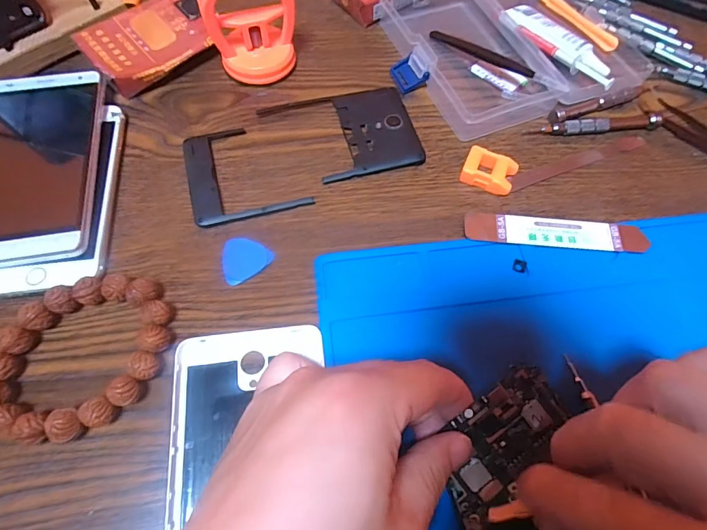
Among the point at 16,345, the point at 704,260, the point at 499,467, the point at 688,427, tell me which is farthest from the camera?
the point at 704,260

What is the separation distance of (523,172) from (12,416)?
32.3 cm

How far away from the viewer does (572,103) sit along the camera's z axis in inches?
12.12

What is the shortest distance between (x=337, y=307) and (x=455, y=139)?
0.153 meters

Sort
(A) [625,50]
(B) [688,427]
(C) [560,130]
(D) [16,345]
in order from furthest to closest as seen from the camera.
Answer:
(A) [625,50] > (C) [560,130] > (D) [16,345] > (B) [688,427]

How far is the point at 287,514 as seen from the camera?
0.399 ft

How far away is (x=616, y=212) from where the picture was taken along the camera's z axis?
0.273 metres

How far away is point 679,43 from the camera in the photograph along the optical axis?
1.094 feet

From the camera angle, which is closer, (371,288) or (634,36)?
(371,288)

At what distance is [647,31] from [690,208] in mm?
171

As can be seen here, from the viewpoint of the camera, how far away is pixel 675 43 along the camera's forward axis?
0.335 meters

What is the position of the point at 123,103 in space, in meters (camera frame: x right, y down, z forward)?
(-0.166, -0.117, 0.308)

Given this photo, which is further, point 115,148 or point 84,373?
point 115,148

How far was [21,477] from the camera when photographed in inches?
8.06

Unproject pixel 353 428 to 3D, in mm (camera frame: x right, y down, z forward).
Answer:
(0, 53, 134)

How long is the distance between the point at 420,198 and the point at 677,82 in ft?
0.799

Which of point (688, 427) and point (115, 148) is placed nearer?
point (688, 427)

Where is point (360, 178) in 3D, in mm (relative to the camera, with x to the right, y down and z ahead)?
(5, -59, 281)

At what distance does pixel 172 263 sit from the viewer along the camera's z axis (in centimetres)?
25.2

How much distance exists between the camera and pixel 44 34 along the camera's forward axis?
12.21 inches

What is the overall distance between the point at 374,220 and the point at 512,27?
21.5cm

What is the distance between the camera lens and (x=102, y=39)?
305 millimetres

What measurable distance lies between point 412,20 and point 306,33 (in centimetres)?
9.4
